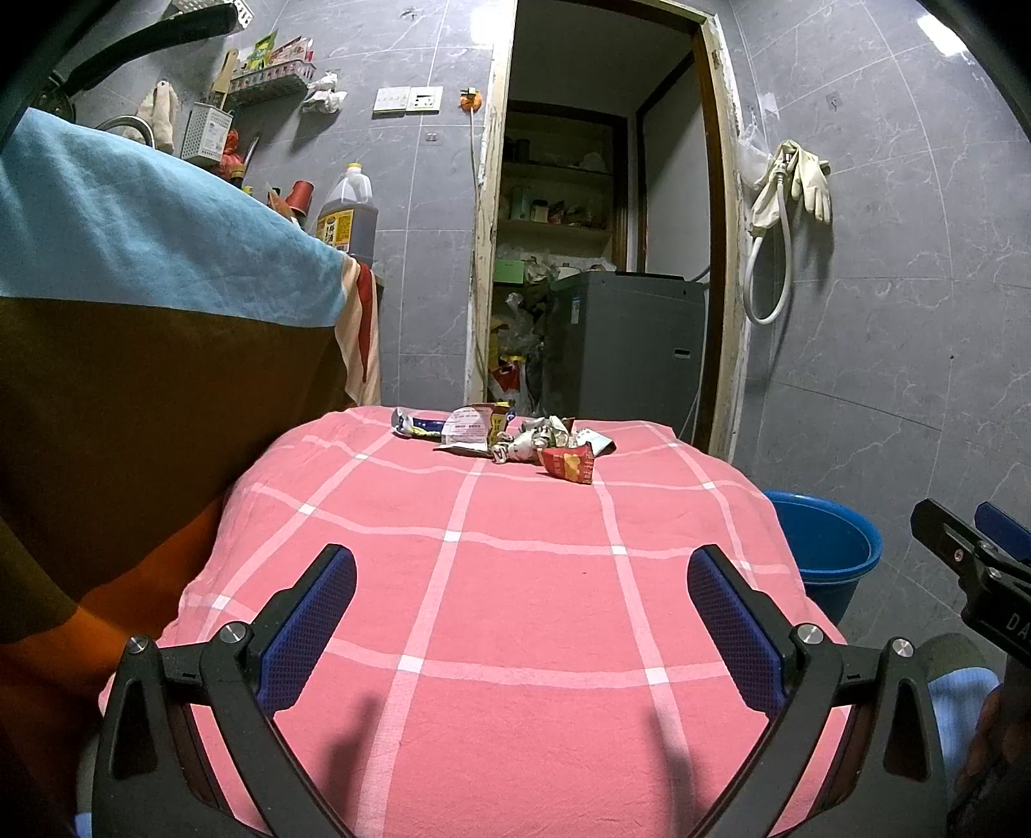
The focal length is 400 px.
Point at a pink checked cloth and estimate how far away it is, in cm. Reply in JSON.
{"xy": [520, 670], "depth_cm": 14.7}
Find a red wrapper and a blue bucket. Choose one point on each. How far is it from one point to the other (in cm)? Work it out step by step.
Red wrapper: at (571, 463), depth ~ 33.5 cm
Blue bucket: at (836, 545), depth ~ 43.5 cm
Difference across the image ~ 45.7 cm
Depth difference = 43.5 - 33.5 = 10.0 cm
Total distance = sqrt(difference across the image**2 + depth difference**2) = sqrt(45.7**2 + 10.0**2) = 46.8 cm
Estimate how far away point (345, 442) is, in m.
0.35
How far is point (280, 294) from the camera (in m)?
0.33
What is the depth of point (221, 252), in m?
0.22
